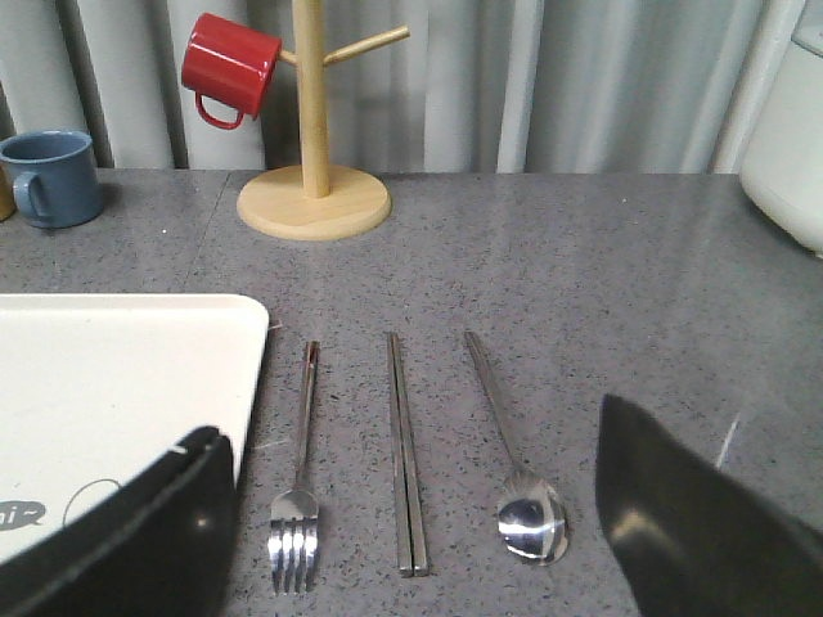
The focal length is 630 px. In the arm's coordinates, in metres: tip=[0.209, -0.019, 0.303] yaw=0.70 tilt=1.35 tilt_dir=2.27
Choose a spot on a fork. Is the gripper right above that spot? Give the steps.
Fork: pixel (292, 539)
Where the gripper would land: below the image
Gap right in the image ~ -0.063 m
Gap up in the image ~ 0.117 m
Image right, in the arm's axes = (cos(yaw), sin(yaw)) = (cos(0.70), sin(0.70)) = (0.765, 0.644)
Image up, in the arm's axes = (-sin(yaw), cos(yaw)) = (-0.644, 0.765)
Move = gap right * image right + gap up * image up = -0.063 * (0.765, 0.644) + 0.117 * (-0.644, 0.765) = (-0.124, 0.049) m
Target = tip + move = (0.209, -0.019) + (-0.124, 0.049) = (0.085, 0.030) m
Distance to move = sqrt((-0.124)**2 + 0.049**2) = 0.133 m
Lined up (within 0.02 m)? 0.133 >= 0.02, so no
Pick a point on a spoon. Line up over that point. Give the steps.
Spoon: pixel (533, 527)
Where the gripper would land: below the image
Gap right in the image ~ 0.058 m
Gap up in the image ~ 0.129 m
Image right, in the arm's axes = (cos(yaw), sin(yaw)) = (cos(0.70), sin(0.70)) = (0.765, 0.644)
Image up, in the arm's axes = (-sin(yaw), cos(yaw)) = (-0.644, 0.765)
Move = gap right * image right + gap up * image up = 0.058 * (0.765, 0.644) + 0.129 * (-0.644, 0.765) = (-0.039, 0.136) m
Target = tip + move = (0.209, -0.019) + (-0.039, 0.136) = (0.170, 0.117) m
Distance to move = sqrt((-0.039)**2 + 0.136**2) = 0.141 m
Lined up before the move (within 0.02 m)? 0.141 >= 0.02, so no
